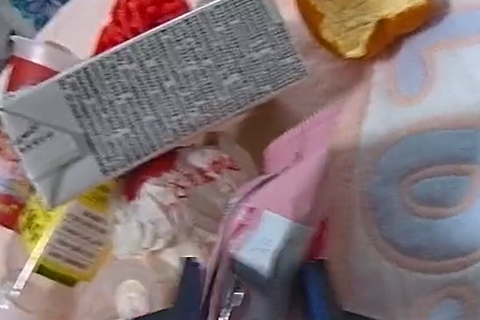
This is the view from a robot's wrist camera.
In a mirrored, selfie-style preview of this shot, which way from the pink wrapper is the orange peel: right or left?
(A) left
(B) right
A

If the photo were rotated 90 degrees clockwise, would the orange peel appear above or below the pink wrapper?
(A) below
(B) above
A

If this photo were mirrored left to right, would the part of the carton at <161, 89> end up on the left half?
(A) no
(B) yes
A

If depth keying removed only the more distant of the pink wrapper and the orange peel, would the orange peel stay in the picture?
(A) no
(B) yes
A

In a Cartesian frame with y pointing up over the image, would subtracting the y of the orange peel from the y of the pink wrapper give a negative or positive number?
(A) positive
(B) negative
B

